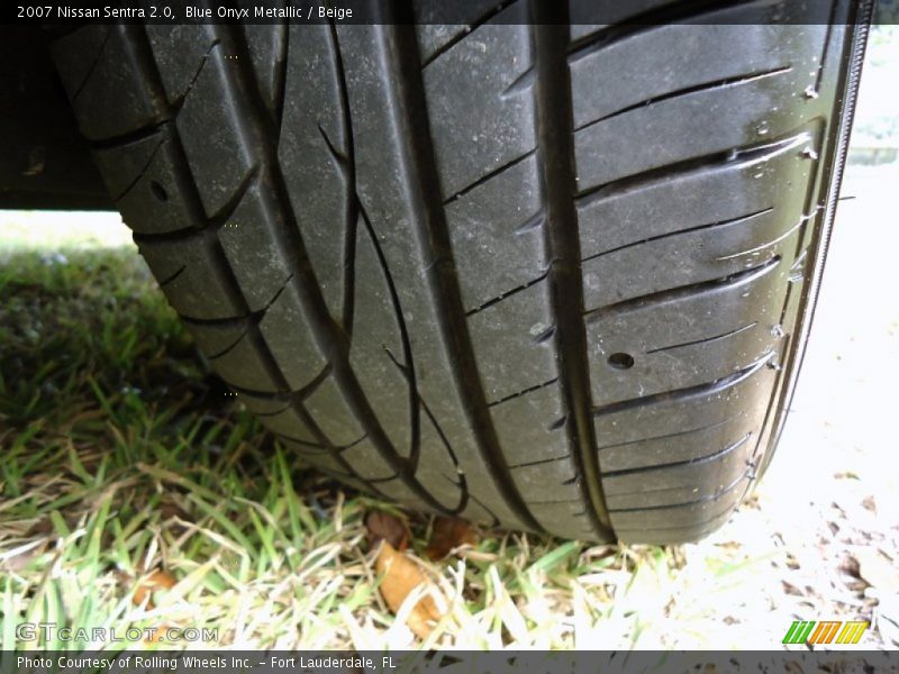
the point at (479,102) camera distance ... 25 centimeters.
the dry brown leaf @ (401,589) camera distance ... 37 centimeters.
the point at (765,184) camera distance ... 26 centimeters.
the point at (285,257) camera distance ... 29 centimeters.
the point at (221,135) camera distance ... 27 centimeters.
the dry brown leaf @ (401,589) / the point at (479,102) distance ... 20 centimeters.
